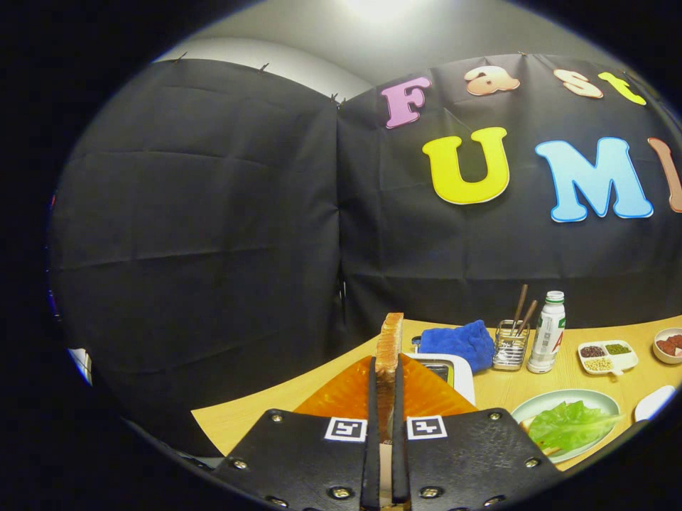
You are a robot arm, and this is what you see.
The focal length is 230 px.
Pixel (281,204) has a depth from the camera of 34 inches.
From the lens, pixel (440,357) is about 9 inches away.
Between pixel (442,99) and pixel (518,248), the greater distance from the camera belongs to pixel (442,99).
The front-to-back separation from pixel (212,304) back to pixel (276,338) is 6 inches.
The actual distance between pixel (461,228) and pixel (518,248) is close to 8 inches.
